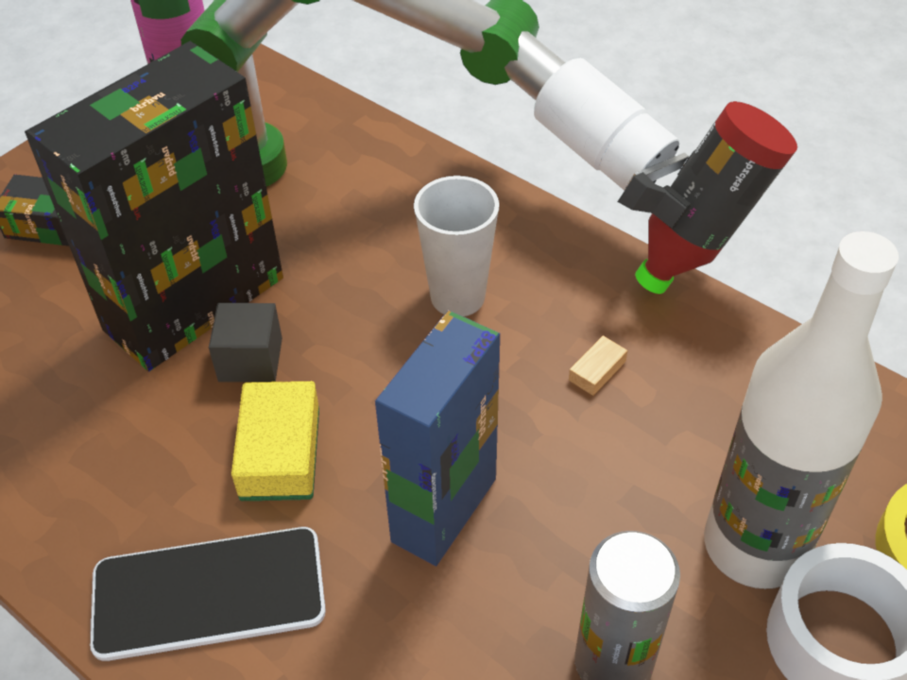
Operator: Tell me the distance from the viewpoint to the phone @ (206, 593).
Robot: 30.9 in
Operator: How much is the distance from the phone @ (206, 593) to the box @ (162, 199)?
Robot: 11.4 in
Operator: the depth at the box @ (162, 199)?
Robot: 32.6 in
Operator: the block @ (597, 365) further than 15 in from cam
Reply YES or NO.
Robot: YES
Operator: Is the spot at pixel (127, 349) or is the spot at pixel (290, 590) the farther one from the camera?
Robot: The spot at pixel (127, 349)
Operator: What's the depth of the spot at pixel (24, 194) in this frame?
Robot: 39.8 in
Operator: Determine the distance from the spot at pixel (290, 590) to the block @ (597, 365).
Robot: 11.9 in
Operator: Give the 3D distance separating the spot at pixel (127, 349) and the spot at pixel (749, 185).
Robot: 20.5 in
